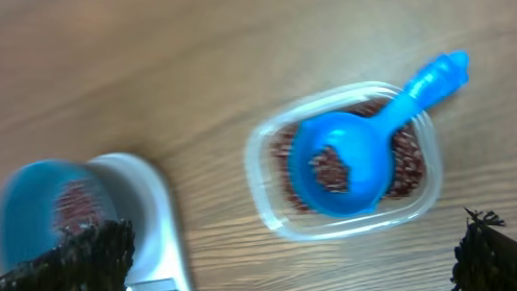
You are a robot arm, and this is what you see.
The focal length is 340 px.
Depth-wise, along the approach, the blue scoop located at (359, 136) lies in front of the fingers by 19.7 cm.
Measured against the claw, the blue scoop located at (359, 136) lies right.
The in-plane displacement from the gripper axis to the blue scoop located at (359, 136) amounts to 5.2 cm to the right and 7.2 cm down.
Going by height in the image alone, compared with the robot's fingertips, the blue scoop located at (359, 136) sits higher.
